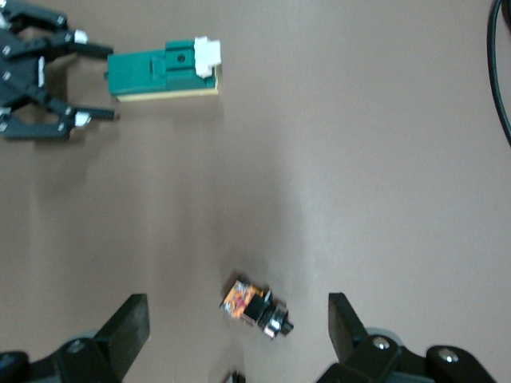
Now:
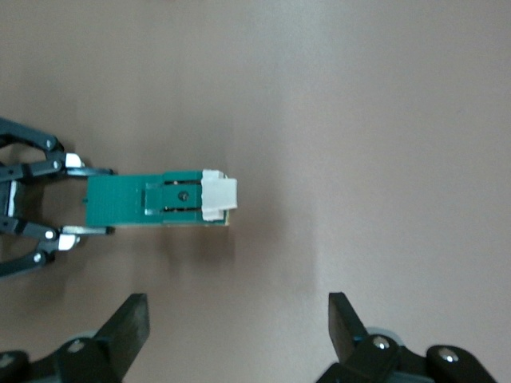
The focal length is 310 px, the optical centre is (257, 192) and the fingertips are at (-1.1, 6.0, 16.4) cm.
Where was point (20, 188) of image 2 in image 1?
[46, 65]
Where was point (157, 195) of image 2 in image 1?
[161, 64]
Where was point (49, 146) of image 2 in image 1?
[60, 22]
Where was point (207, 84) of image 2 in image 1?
out of view
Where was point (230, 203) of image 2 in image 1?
[216, 59]
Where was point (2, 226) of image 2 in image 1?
[34, 94]
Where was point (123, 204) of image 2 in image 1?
[135, 72]
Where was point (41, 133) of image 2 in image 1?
[52, 13]
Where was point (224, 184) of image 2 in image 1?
[211, 46]
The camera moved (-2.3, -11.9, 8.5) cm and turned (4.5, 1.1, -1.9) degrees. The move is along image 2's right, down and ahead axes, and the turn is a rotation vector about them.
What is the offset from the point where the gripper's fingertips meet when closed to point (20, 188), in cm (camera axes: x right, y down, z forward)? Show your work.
Same point in image 1: (46, 65)
Lens distortion: small
With the camera's turn undone = (46, 65) rotated by (-4.5, -1.1, 1.9) degrees = (47, 84)
Parallax in y = 84 - 188 = -104 px
Pixels from centre = 84 - 192 = -108 px
Depth = (focal length * move down - pixels from centre * move ahead) / parallax = (310 * (-11.9) - (-108) * 8.5) / (-104) = (-3689 - (-918)) / (-104) = -2771 / (-104) = 26.6 cm
Right of the camera: about -20.6 cm
Down from the camera: about -0.3 cm
Offset = (right, down, depth) - fingertips = (-20.6, -0.3, 26.6) - (-1.1, 6.0, 16.4) = (-19.5, -6.3, 10.2) cm
If I closed now, would that point be between the fingertips? no
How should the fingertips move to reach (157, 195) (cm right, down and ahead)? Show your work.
Same point in image 1: (161, 64)
Lens distortion: small
With the camera's turn undone = (161, 64) rotated by (-4.5, -1.1, 1.9) degrees = (161, 88)
Parallax in y = 88 - 195 = -107 px
Pixels from centre = 88 - 192 = -104 px
Depth = (focal length * move down - pixels from centre * move ahead) / parallax = (310 * (-11.9) - (-104) * 8.5) / (-107) = (-3689 - (-884)) / (-107) = -2805 / (-107) = 26.2 cm
Right of the camera = (x - centre x) * depth / focal length = (157 - 257) * 26.2 / 310 = -8.5 cm
Down from the camera = (y - centre y) * depth / focal length = (195 - 192) * 26.2 / 310 = 0.3 cm
Offset = (right, down, depth) - fingertips = (-8.5, 0.3, 26.2) - (-1.1, 6.0, 16.4) = (-7.4, -5.7, 9.8) cm
If I closed now, would that point be between the fingertips? no
